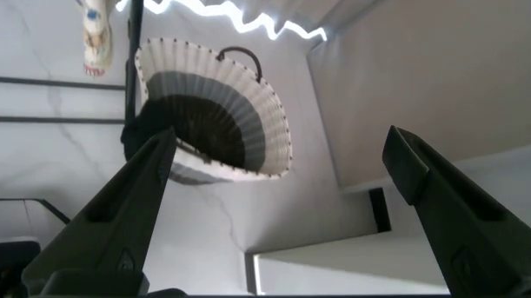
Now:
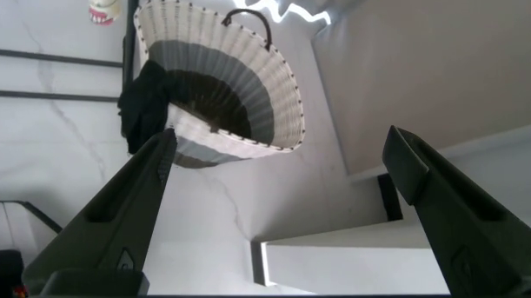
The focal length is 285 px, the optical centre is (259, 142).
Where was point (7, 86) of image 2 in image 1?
[20, 112]
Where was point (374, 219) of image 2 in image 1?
[363, 230]
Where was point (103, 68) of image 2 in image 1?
[108, 91]
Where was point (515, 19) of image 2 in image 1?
[493, 50]
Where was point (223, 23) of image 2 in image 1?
[217, 58]
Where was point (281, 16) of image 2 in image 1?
[276, 33]
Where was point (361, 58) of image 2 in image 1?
[353, 77]
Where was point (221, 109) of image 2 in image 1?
[217, 128]
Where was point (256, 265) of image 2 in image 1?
[250, 275]
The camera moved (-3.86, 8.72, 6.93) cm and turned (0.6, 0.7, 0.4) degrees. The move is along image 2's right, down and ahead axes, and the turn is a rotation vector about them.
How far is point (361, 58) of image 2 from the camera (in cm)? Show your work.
In image 1: (353, 77)
Lens distortion: small
Without the rotation = (353, 77) rotated by (-0.6, -0.7, -0.4) degrees = (348, 80)
Disparity in y = 80 - 58 = 22 px
Pixels from centre = 80 - 142 = -62 px
Depth = (focal length * move down - pixels from centre * move ahead) / disparity = (285 * 8.72 - (-62) * 6.93) / 22 = (2485.2 - (-429.66)) / 22 = 2914.86 / 22 = 132.5 cm
